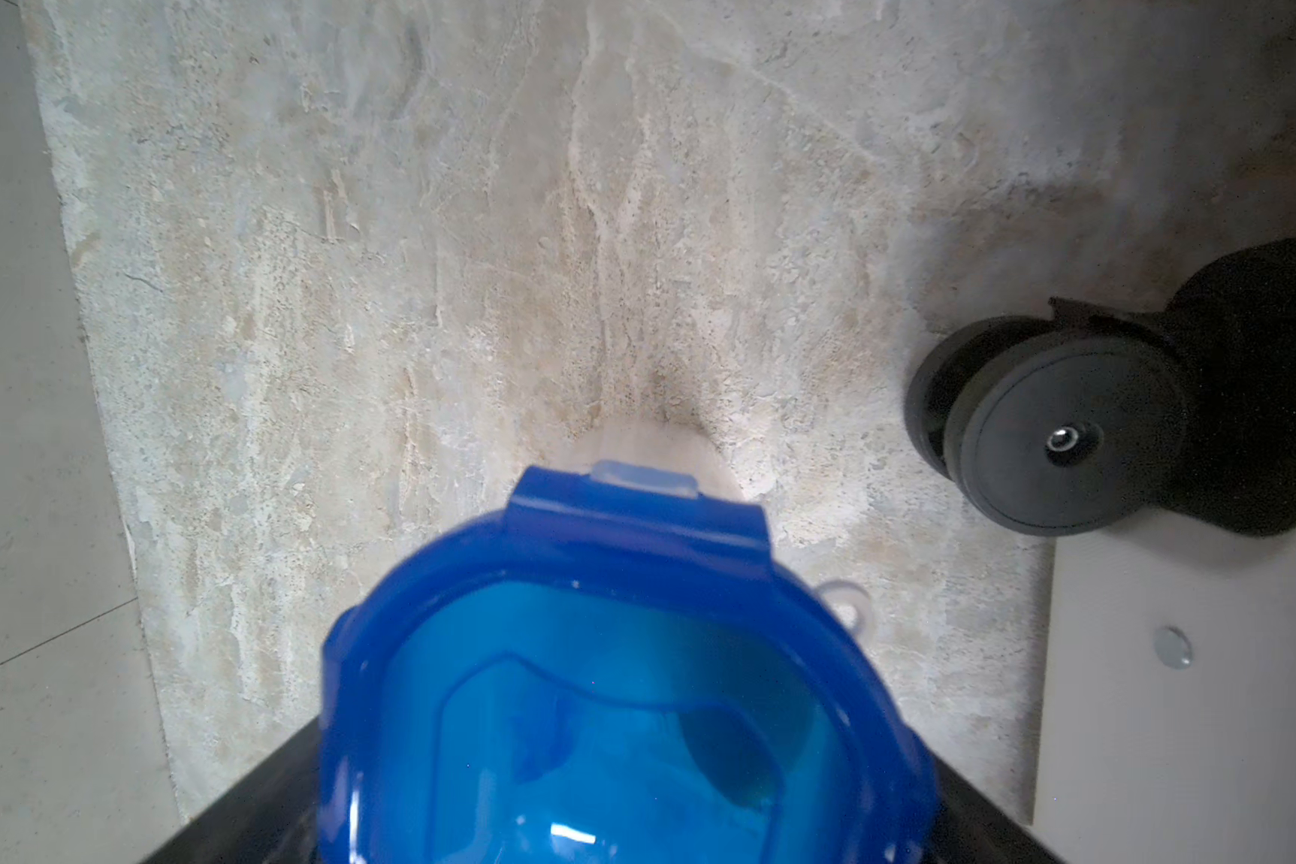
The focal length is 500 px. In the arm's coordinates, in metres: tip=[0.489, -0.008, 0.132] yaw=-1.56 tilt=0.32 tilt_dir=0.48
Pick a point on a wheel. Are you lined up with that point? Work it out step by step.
Wheel: at (1064, 430)
Spot straight below the gripper: (636, 512)
Error right in the picture ~ 0.127 m
Error up in the picture ~ 0.043 m
Picture right, in the arm's axes = (cos(yaw), sin(yaw)) = (cos(-1.56), sin(-1.56)) = (0.011, -1.000)
Picture up, in the arm's axes = (-sin(yaw), cos(yaw)) = (1.000, 0.011)
Move = error right * picture right + error up * picture up = 0.127 * (0.011, -1.000) + 0.043 * (1.000, 0.011) = (0.044, -0.127) m
Goal = tip + move = (0.489, -0.008) + (0.044, -0.127) = (0.533, -0.135) m
Distance to move = sqrt(0.044**2 + (-0.127)**2) = 0.134 m
Lined up (within 0.02 m)? 0.134 >= 0.02, so no
